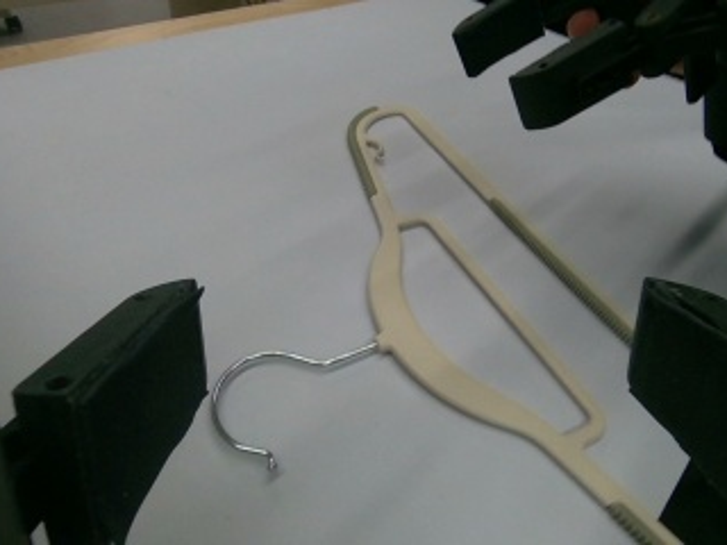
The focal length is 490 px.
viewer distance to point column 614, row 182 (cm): 35.1
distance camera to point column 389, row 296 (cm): 24.8
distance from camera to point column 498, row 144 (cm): 37.3
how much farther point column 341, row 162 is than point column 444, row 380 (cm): 11.6
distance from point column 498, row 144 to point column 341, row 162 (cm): 12.6
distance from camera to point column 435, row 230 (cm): 28.9
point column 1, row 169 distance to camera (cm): 29.2
